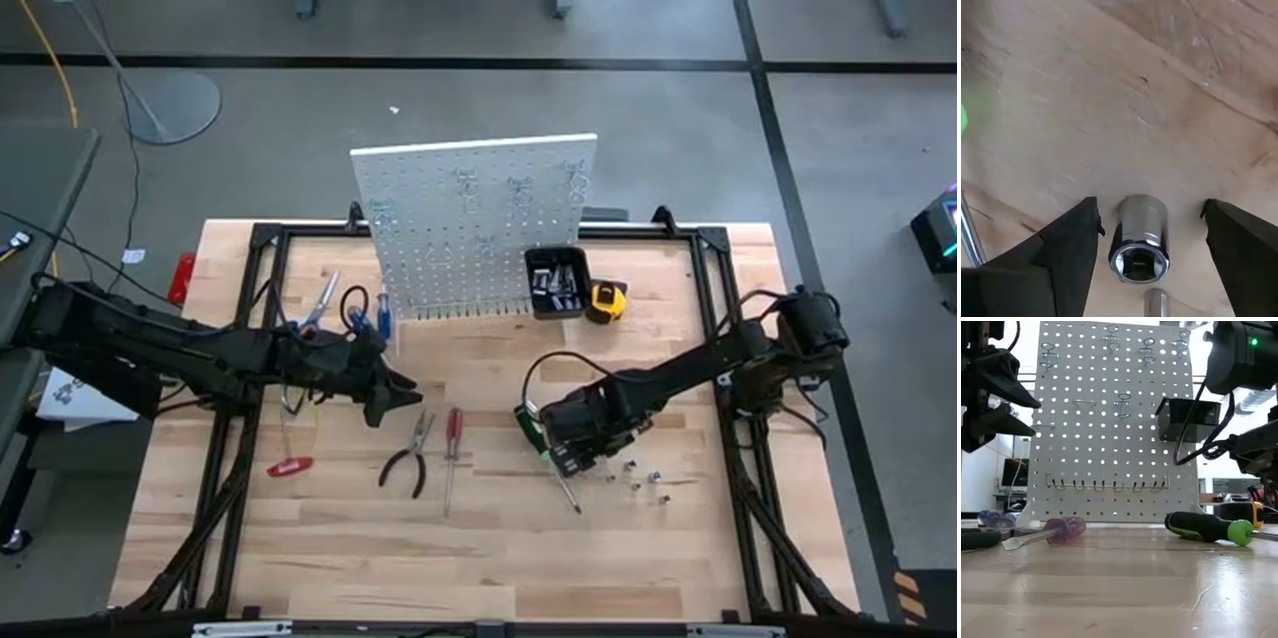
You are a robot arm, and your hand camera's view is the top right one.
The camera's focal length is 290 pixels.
Operator: Distance from the end of the fingers to the upright chrome socket at <1139, 239>, please. Answer in centimeters.
Robot: 1.9 cm
